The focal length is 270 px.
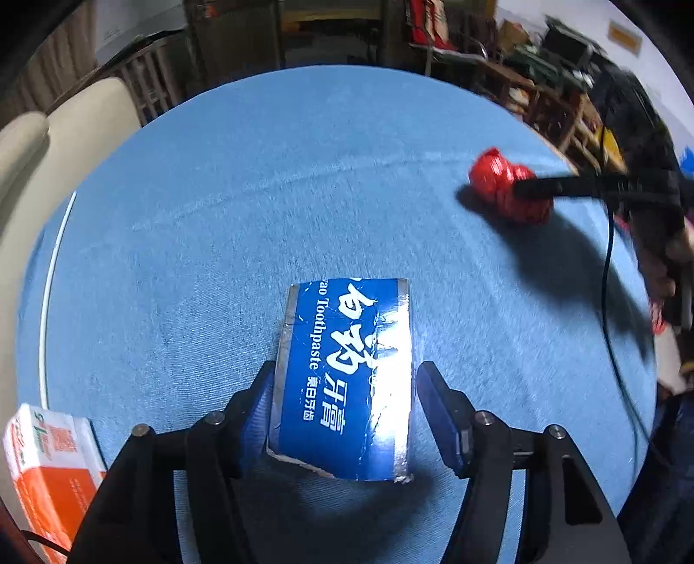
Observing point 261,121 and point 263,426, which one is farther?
point 261,121

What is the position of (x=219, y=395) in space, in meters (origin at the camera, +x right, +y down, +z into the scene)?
(-0.075, 0.057, 0.137)

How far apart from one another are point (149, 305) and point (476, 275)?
0.797 ft

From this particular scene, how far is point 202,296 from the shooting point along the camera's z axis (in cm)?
16.5

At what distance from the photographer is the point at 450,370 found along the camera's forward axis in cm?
14.4

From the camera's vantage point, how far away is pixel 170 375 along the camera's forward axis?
140 millimetres

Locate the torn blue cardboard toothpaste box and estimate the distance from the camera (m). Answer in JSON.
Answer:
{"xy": [343, 378], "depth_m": 0.097}

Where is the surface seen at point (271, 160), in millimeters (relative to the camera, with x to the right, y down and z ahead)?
(-74, -137, 231)

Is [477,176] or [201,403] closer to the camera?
[201,403]

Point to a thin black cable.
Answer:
[607, 269]

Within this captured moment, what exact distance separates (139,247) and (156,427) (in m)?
0.161

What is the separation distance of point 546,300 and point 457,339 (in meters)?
0.091

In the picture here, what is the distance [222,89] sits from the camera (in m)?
0.366

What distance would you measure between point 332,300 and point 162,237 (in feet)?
0.596

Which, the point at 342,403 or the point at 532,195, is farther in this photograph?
the point at 532,195

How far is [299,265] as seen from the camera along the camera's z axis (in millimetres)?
176

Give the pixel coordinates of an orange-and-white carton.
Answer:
[48, 460]

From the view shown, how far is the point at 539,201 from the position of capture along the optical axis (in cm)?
14.6

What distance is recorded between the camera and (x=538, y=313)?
0.159 m

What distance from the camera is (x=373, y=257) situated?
178 millimetres
